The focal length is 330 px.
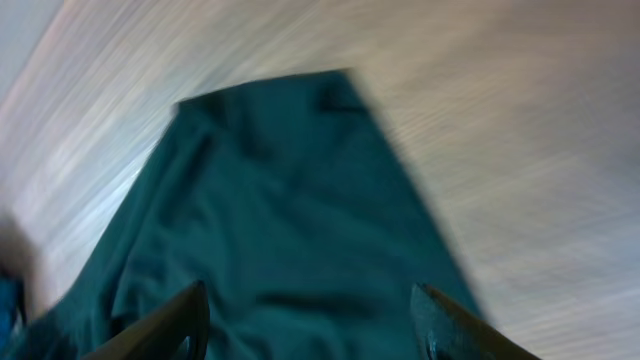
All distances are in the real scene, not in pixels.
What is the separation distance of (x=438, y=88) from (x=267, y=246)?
0.591 ft

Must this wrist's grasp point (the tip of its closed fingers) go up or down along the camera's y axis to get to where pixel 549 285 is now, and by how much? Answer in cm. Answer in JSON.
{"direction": "down", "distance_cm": 2.8}

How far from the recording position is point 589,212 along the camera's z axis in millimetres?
178

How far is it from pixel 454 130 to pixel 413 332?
0.464 feet

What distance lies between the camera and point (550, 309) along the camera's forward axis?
0.19 m

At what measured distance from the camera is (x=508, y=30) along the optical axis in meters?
0.19

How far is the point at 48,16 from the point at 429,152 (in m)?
0.49

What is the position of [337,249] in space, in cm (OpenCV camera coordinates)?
(1.6, 5.4, 24.7)

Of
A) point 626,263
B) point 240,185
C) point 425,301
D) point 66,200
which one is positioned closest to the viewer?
point 425,301

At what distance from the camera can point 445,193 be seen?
0.21 meters

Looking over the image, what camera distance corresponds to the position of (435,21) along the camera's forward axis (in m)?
0.21

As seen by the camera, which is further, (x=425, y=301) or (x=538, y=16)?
(x=538, y=16)

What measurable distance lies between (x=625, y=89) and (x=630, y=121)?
17 mm

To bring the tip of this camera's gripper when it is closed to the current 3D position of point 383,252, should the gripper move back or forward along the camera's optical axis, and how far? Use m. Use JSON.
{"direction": "forward", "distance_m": 0.137}

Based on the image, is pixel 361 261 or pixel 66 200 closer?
pixel 361 261

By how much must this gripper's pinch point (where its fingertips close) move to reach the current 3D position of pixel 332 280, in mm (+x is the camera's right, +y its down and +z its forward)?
(12, 43, 155)

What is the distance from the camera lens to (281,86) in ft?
0.86

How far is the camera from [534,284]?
0.19 meters

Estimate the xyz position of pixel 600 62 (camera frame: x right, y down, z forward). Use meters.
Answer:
(0.152, -0.062, 0.172)

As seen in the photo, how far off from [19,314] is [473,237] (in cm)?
63.3

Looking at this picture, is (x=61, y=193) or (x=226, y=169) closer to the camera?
(x=226, y=169)

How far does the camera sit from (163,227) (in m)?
0.33

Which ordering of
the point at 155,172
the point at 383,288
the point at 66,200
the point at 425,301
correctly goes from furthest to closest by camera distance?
1. the point at 66,200
2. the point at 155,172
3. the point at 383,288
4. the point at 425,301

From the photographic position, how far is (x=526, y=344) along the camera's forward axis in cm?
19.6

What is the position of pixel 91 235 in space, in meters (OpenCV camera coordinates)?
(-0.280, 0.070, 0.399)

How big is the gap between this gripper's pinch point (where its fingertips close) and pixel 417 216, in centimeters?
14.3

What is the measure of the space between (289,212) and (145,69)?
0.723 ft
